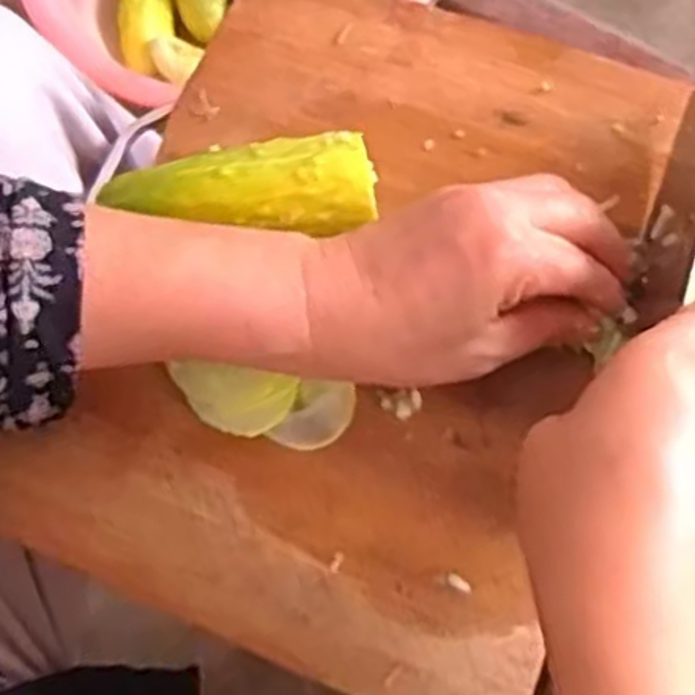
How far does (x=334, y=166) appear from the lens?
38.9 cm

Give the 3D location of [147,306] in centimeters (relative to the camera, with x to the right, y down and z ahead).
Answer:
(-6.8, -1.5, 34.6)

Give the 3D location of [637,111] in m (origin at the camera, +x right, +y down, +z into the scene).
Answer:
(0.132, -0.108, 0.434)

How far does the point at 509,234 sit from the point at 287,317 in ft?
0.271

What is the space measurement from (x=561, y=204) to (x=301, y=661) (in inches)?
7.65

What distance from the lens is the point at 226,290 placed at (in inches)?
13.64

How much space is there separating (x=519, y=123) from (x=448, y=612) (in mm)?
209

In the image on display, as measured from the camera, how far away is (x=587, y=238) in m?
0.368

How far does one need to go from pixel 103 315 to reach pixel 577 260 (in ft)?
0.556

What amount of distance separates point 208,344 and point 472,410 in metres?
0.114

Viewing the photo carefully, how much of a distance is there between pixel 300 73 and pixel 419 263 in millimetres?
156

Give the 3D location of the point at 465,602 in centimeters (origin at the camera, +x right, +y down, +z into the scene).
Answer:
(4.5, 9.4, 38.7)

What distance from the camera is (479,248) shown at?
340 mm

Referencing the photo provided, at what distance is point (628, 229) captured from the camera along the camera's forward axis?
16.49 inches

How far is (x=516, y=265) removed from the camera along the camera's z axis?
0.341m

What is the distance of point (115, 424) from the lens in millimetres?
416

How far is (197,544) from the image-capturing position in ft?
1.323

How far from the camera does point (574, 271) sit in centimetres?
35.7
